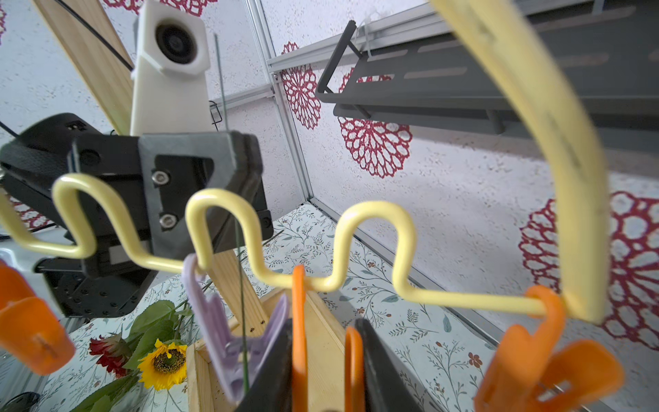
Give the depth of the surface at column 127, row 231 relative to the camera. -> 0.11 m.
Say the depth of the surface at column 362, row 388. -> 0.07 m.
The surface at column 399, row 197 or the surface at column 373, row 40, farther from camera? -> The surface at column 399, row 197.
